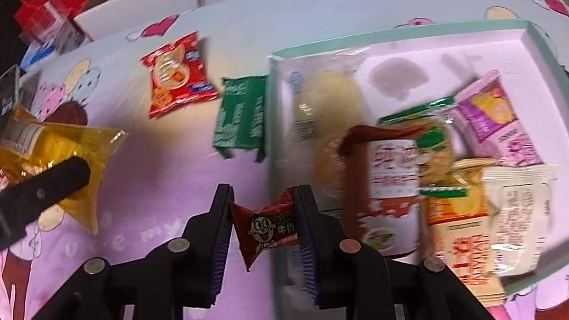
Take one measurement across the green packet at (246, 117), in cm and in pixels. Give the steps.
Real size ≈ 4.2 cm
Endpoints: (216, 117), (265, 118)
Apparent size = √((265 − 216)² + (118 − 117)²) = 49 px
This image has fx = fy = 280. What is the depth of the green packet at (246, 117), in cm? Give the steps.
Distance = focal length × real size ÷ apparent size = 280 × 4.2 ÷ 49 = 24.0 cm
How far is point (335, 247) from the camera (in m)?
0.077
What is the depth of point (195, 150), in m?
0.256
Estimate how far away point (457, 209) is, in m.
0.137
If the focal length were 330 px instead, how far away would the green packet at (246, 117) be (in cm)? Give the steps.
Distance = focal length × real size ÷ apparent size = 330 × 4.2 ÷ 49 = 28.3 cm
